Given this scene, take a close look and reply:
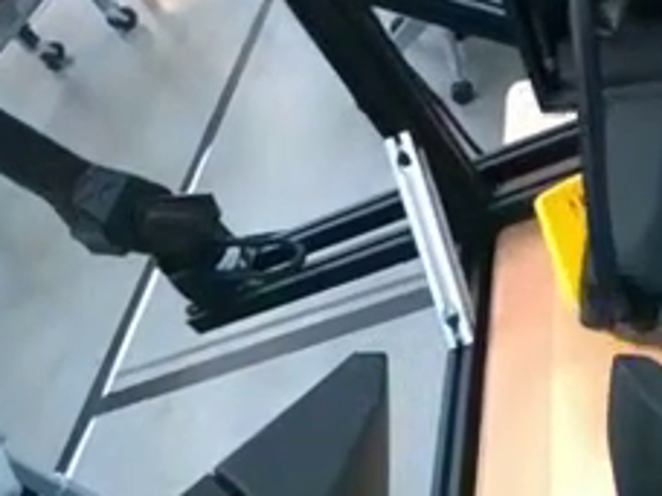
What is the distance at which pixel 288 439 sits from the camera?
82 millimetres

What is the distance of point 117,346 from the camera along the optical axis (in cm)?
274.0

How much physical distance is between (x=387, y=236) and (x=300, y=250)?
8.9 centimetres

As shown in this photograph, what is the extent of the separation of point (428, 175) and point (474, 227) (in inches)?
2.48

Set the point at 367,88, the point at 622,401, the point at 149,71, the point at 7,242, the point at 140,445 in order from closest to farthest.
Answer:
the point at 622,401, the point at 367,88, the point at 140,445, the point at 7,242, the point at 149,71

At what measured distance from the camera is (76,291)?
3.189 metres

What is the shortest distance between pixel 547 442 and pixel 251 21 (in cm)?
373.4

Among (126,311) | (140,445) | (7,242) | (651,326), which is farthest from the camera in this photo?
(7,242)

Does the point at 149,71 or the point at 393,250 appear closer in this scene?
the point at 393,250

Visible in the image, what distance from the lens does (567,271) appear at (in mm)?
549

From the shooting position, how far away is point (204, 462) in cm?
212.3

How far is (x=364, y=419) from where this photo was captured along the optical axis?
0.086m

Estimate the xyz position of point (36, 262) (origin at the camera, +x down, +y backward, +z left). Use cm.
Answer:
(5.1, -355.0, 106.1)

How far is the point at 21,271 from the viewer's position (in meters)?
3.576

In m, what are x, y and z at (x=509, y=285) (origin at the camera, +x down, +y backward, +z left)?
(0.026, -0.647, -0.125)

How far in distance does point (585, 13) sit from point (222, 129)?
3.215 m

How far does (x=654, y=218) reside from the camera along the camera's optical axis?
0.242 meters

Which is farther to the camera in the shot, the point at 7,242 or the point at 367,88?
the point at 7,242

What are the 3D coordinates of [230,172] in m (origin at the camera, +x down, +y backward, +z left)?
(-0.246, -3.099, 0.316)

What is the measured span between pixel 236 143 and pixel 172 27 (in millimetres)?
1628

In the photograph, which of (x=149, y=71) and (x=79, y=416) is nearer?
(x=79, y=416)

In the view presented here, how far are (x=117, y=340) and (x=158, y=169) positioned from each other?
87.8cm

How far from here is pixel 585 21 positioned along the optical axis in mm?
238
